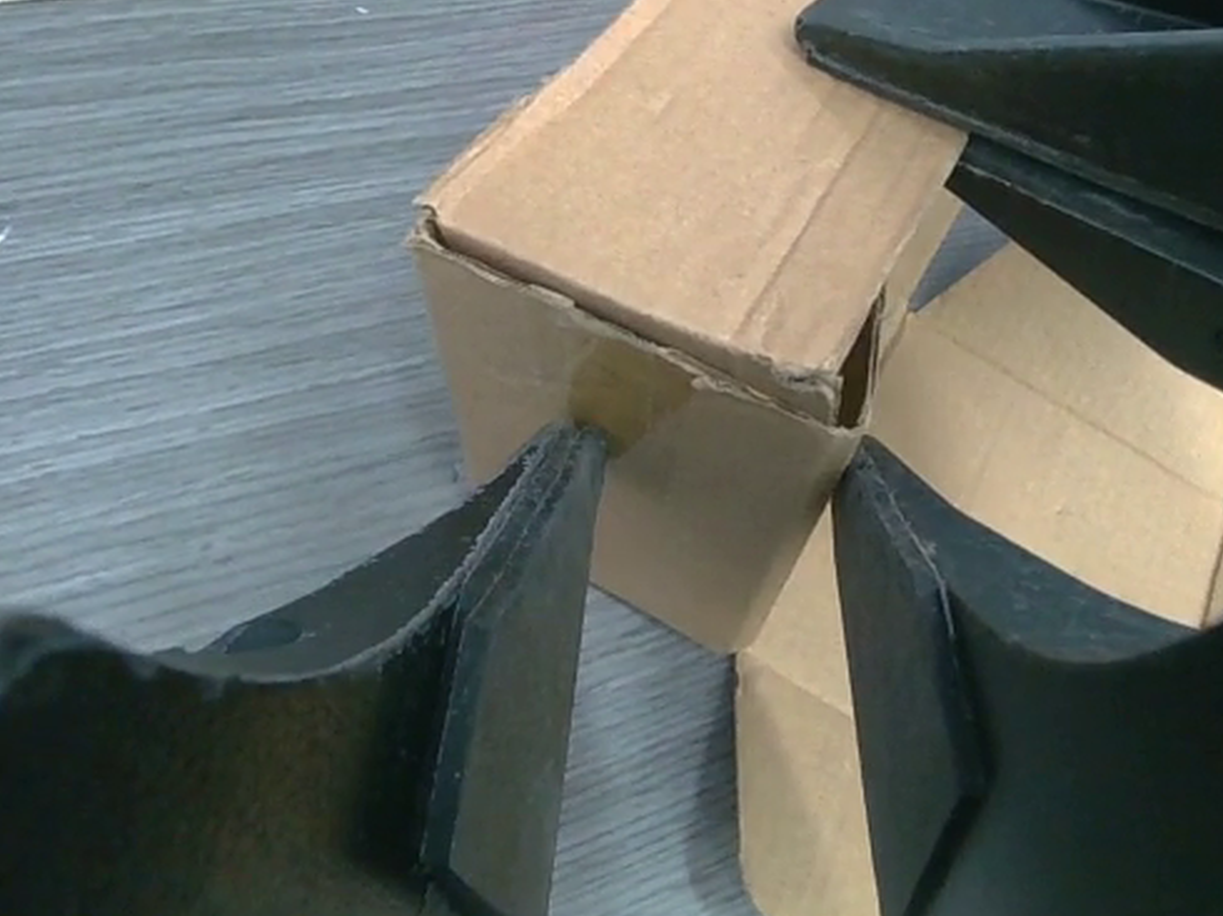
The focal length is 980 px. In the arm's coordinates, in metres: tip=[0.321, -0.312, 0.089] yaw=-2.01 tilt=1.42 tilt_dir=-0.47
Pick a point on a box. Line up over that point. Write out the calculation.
Box: pixel (677, 248)
Spot straight below the gripper: (711, 459)
Error right in the picture ~ -0.013 m
Error up in the picture ~ 0.011 m
Picture right, in the arm's axes = (cos(yaw), sin(yaw)) = (cos(-2.01), sin(-2.01)) = (-0.425, -0.905)
Picture up, in the arm's axes = (-sin(yaw), cos(yaw)) = (0.905, -0.425)
Move = error right * picture right + error up * picture up = -0.013 * (-0.425, -0.905) + 0.011 * (0.905, -0.425) = (0.015, 0.007) m
Goal = tip + move = (0.321, -0.312) + (0.015, 0.007) = (0.336, -0.305) m
Distance to move = sqrt(0.015**2 + 0.007**2) = 0.017 m
Lined up to begin with (within 0.02 m)? 0.017 < 0.02, so yes
